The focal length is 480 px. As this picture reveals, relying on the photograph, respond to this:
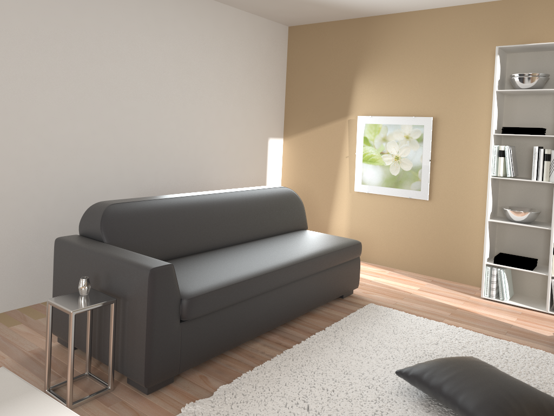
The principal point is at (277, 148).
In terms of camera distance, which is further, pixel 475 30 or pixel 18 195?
pixel 475 30

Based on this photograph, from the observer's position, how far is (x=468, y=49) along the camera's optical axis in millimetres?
4464

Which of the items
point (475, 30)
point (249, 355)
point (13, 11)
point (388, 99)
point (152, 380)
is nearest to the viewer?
point (152, 380)

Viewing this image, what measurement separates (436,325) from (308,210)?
2.40 meters

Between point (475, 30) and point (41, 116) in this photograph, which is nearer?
point (41, 116)

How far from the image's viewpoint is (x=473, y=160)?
4.44m

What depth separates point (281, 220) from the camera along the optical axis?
4.09 m

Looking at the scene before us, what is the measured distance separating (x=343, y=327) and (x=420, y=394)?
85cm

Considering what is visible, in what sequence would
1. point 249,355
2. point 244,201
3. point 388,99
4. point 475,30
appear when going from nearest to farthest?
1. point 249,355
2. point 244,201
3. point 475,30
4. point 388,99

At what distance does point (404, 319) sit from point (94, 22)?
3252mm

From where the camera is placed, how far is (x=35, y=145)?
11.3ft

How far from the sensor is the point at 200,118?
4693 mm

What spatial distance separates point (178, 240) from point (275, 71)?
2.92 metres

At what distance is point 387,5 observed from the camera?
464cm

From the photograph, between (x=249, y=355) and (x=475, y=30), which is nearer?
(x=249, y=355)

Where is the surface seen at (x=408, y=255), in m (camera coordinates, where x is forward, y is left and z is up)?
(4.82, -1.33, -1.08)

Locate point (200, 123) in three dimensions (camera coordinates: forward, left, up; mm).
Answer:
(4691, 754, 254)

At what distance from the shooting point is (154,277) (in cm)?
232

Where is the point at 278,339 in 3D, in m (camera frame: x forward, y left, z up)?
(3.09, -0.01, -1.23)

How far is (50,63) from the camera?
3.48 meters

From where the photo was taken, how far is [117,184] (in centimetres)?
399

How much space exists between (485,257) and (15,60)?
3.97 meters

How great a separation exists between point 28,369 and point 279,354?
139 centimetres
